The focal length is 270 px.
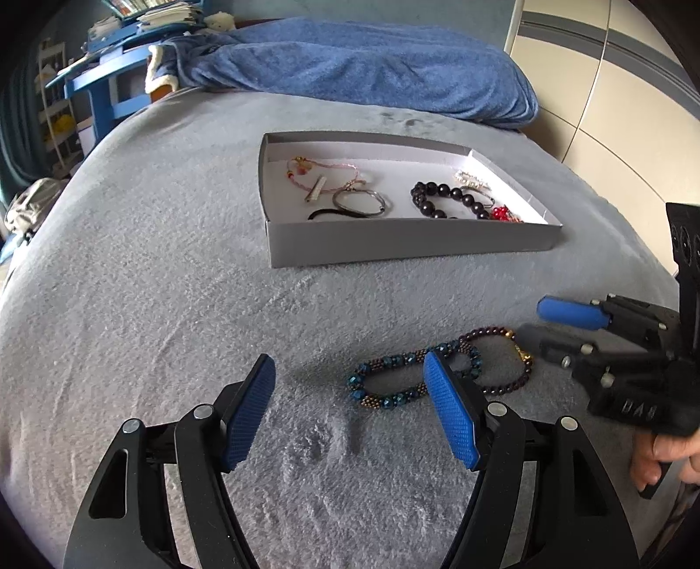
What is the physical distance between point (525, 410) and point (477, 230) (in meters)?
0.131

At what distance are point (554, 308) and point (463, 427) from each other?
0.144 metres

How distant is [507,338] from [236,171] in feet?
0.979

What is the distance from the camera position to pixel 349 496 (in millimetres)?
91

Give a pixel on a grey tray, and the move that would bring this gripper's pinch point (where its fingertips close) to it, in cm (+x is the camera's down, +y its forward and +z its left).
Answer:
(407,243), offset (-6.5, 4.7, -3.9)

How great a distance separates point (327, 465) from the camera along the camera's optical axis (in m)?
0.100

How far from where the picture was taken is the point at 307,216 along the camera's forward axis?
209 millimetres

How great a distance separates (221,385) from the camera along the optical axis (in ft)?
0.381

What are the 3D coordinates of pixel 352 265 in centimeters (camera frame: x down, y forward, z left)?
(-1.6, 18.2, -0.2)

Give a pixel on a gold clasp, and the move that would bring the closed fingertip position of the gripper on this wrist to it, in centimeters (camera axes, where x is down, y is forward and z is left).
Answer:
(526,356), offset (1.0, 1.5, -11.6)

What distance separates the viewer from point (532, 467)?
0.099 meters

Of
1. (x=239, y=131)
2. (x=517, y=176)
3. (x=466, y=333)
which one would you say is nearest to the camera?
(x=466, y=333)

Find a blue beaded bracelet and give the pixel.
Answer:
(390, 381)

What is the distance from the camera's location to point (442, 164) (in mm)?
335

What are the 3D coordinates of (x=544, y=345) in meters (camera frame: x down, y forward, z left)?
(0.032, 0.122, -0.110)

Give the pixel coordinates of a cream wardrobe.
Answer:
[613,88]

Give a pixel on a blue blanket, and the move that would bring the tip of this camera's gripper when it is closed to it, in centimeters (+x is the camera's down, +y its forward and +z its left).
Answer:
[372, 66], offset (-72.1, 48.9, -6.9)

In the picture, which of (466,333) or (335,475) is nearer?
(335,475)

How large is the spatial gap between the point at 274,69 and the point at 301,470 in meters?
0.915

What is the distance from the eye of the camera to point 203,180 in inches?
9.41

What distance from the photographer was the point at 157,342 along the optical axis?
4.80 inches

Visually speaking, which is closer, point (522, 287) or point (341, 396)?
point (341, 396)
